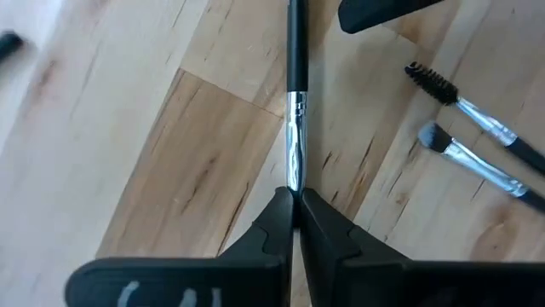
Is the black handle located at x=295, y=43 more than 0.2m from where the picture was taken? Return JSON. Answer: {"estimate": false}
Would you say the silver ferrule located at x=296, y=128 lies more than 0.04m from where the camera is? Return JSON. Answer: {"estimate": true}
Work out how far the spot at pixel x=164, y=107 is from the small flat brush located at x=439, y=141. I need it in meters. Round it. Return JSON. Answer: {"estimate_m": 0.10}
